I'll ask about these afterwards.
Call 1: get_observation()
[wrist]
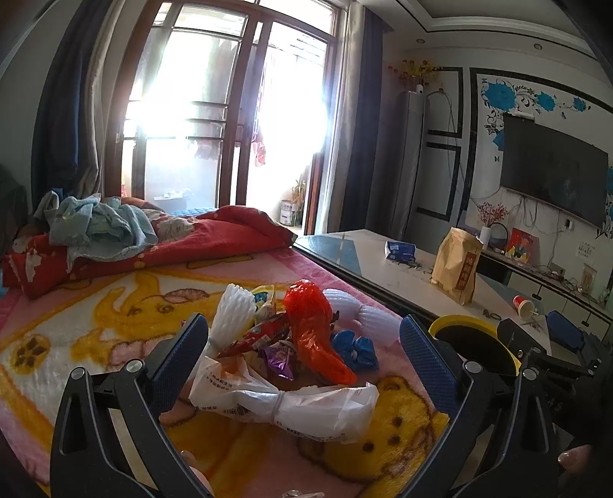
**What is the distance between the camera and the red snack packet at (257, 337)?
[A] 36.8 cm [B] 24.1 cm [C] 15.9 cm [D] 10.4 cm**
B

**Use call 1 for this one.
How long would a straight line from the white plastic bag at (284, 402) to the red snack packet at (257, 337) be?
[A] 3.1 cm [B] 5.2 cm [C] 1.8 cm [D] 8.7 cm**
D

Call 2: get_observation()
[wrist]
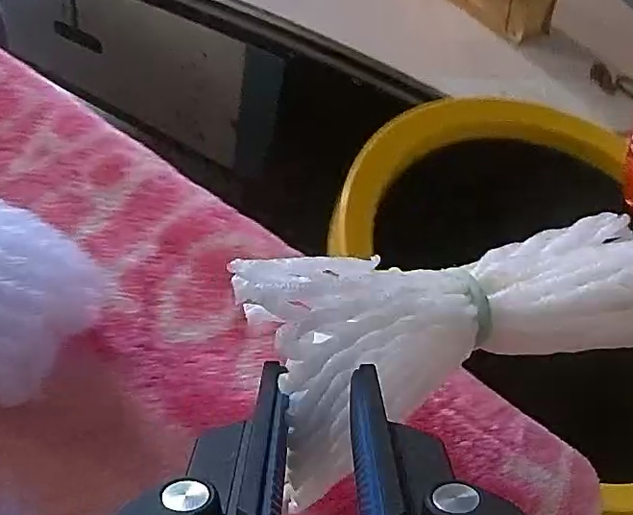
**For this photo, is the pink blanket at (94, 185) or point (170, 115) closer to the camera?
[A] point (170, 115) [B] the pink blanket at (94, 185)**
B

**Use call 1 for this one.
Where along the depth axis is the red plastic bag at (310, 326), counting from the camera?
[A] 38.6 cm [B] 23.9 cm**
B

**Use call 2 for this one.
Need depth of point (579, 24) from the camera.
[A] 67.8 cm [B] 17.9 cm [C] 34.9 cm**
A

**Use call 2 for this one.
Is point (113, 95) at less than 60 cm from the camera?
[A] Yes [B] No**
B

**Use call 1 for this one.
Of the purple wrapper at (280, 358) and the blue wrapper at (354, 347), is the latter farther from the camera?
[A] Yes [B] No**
A

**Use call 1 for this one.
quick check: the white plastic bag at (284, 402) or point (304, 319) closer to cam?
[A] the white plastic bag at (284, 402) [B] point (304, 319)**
A

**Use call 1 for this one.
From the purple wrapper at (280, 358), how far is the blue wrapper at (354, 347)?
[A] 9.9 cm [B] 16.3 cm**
A

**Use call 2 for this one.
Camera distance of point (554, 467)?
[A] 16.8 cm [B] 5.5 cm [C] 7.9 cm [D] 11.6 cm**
A

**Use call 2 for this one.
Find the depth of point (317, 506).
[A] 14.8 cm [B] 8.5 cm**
A

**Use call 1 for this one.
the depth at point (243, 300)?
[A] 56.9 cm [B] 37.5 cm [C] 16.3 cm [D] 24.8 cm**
D

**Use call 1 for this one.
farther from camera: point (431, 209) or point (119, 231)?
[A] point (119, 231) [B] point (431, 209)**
B

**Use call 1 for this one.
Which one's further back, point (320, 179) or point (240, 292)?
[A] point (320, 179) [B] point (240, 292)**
A

